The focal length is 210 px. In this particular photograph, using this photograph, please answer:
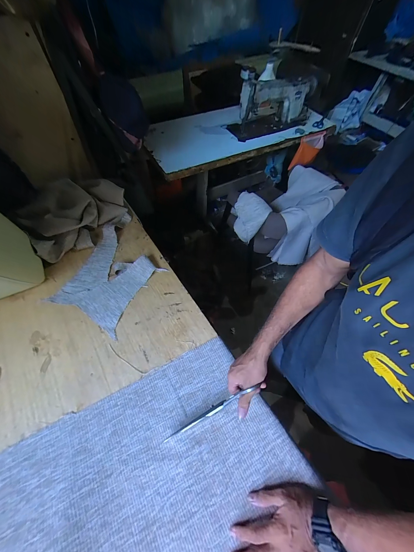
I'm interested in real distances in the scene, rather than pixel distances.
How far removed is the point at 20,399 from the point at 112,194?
675 millimetres

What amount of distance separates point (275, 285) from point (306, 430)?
887 mm

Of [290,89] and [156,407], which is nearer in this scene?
[156,407]

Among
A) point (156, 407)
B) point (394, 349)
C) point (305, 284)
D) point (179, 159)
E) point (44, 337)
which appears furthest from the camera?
point (179, 159)

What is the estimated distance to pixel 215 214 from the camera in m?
1.90

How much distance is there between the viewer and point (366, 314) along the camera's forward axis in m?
0.25

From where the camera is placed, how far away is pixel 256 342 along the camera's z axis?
45.2cm

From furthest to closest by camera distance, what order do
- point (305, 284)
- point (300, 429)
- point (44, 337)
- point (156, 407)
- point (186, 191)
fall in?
point (186, 191), point (300, 429), point (44, 337), point (156, 407), point (305, 284)

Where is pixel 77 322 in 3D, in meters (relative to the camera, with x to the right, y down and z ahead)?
(-0.366, 0.131, 0.591)

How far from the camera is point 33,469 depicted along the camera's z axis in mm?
427

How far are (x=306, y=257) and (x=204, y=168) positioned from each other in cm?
70.6

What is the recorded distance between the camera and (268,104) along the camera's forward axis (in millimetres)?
1253

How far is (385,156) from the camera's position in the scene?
0.22 metres

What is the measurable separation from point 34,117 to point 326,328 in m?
1.03

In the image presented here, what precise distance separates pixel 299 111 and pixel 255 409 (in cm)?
160.6

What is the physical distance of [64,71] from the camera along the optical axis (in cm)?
64.1

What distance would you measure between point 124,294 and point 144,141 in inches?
36.77

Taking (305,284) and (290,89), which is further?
(290,89)

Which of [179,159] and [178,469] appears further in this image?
[179,159]

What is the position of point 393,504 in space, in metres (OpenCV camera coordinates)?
(0.793, 0.973, 0.893)

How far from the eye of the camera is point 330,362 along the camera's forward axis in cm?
35.1

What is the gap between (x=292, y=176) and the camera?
4.180ft

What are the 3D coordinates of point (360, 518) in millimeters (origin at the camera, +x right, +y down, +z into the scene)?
(237, 374, 323)
